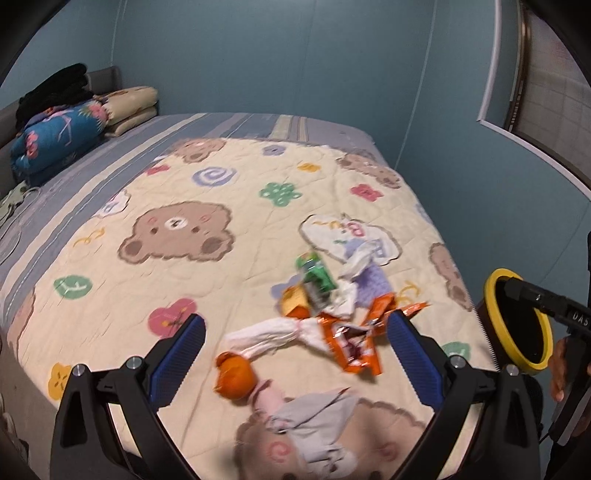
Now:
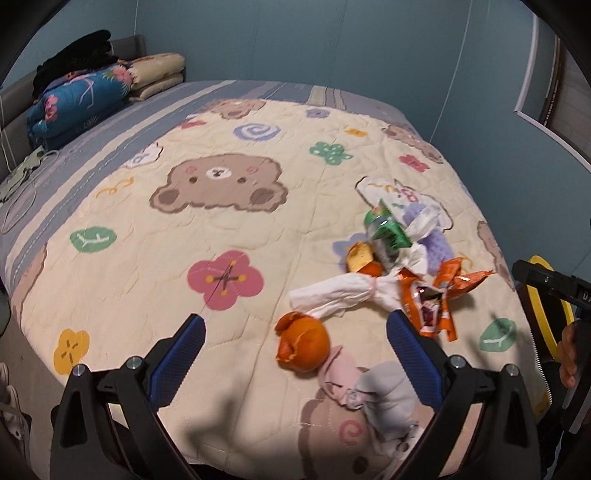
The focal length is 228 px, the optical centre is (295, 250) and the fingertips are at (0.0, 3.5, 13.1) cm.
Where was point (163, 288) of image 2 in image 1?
[129, 331]
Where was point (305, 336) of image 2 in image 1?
[229, 372]
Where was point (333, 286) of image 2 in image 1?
[260, 329]
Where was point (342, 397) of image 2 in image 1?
[266, 422]
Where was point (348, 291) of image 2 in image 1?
[274, 334]
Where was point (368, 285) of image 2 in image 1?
[293, 327]
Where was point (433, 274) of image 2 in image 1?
[367, 310]
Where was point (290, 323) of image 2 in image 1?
[223, 362]
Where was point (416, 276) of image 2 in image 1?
[336, 318]
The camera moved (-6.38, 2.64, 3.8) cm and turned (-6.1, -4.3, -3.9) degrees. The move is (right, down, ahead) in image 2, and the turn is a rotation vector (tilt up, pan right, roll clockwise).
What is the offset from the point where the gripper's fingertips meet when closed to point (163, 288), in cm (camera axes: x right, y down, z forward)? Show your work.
In image 1: (129, 331)
Lens distortion: too large to triangulate
Depth by eye: about 21.8 cm
Right of the camera: about -14.6 cm
Down from the camera: about 4.1 cm
From the fingertips = (right, down, depth) - fingertips = (-14.6, 4.1, 21.8) - (0.0, 3.5, 13.1) = (-14.6, 0.6, 8.7) cm
Between the fingers? no
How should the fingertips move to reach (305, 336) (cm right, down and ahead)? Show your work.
In image 1: (229, 372)
Lens distortion: too large to triangulate
Depth by eye: about 17.1 cm
Right of the camera: about 0.8 cm
Down from the camera: about 6.8 cm
From the fingertips = (right, down, depth) - fingertips = (0.8, 6.8, 17.1) - (0.0, 3.5, 13.1) = (0.8, 3.3, 4.0) cm
Between the fingers? no
